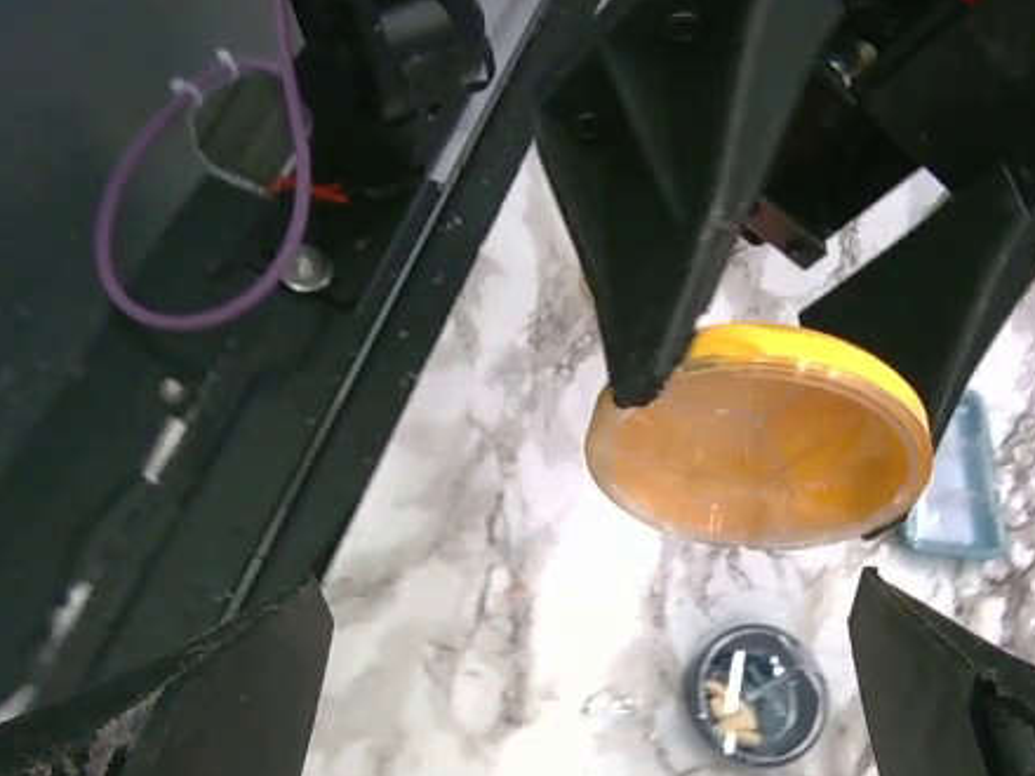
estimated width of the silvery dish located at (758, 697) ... 7.4 centimetres
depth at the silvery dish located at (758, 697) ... 48.8 centimetres
